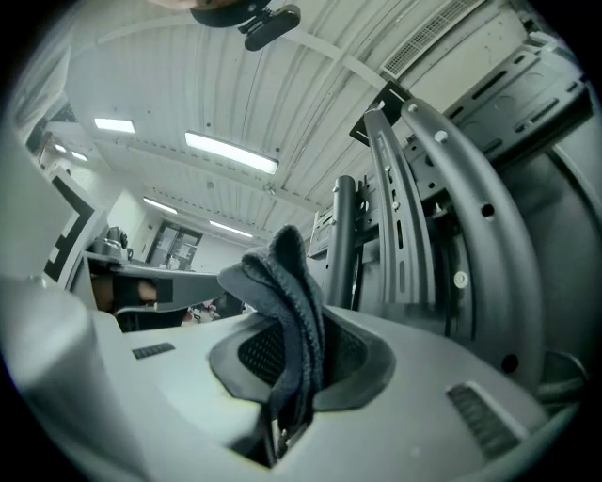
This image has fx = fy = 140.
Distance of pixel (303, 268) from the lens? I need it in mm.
88 millimetres
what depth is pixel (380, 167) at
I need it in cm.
24.9 centimetres
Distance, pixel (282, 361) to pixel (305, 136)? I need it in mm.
1904 millimetres
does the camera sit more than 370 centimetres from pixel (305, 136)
No
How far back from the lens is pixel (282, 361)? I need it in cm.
8.1 centimetres
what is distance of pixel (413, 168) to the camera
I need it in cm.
17.6 centimetres
